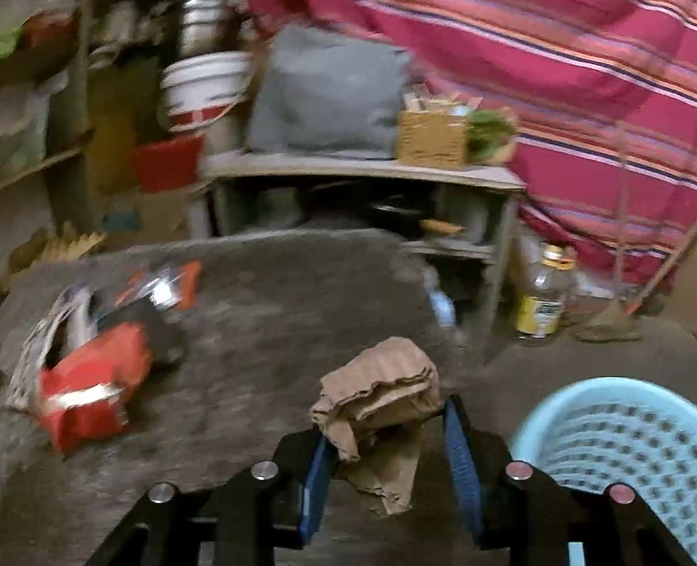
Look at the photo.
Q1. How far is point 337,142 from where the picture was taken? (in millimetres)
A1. roughly 854mm

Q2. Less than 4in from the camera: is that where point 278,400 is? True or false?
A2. false

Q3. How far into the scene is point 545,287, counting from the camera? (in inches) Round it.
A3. roughly 39in

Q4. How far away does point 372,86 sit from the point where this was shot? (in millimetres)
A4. roughly 756mm

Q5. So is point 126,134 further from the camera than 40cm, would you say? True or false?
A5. true

